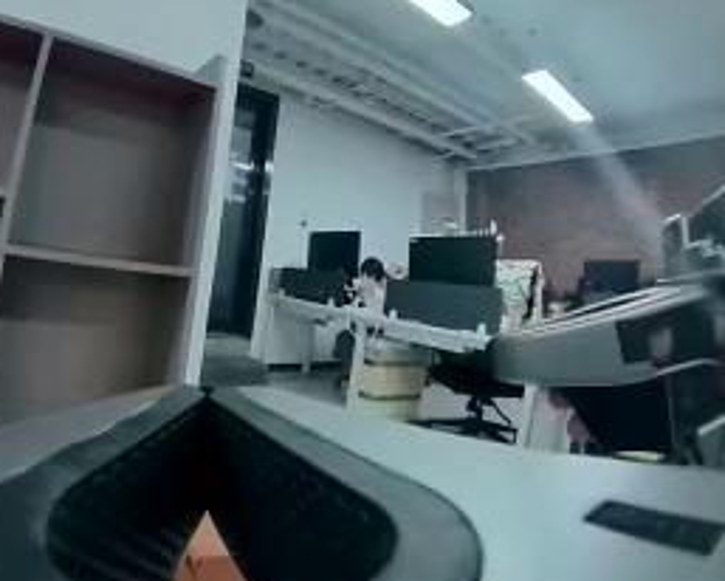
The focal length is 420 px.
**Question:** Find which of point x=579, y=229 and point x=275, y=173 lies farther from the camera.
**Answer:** point x=579, y=229

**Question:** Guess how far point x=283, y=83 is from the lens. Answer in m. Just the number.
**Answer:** 3.49

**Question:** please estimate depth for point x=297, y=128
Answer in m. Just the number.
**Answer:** 3.99

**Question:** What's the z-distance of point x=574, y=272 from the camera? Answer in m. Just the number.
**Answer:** 5.15

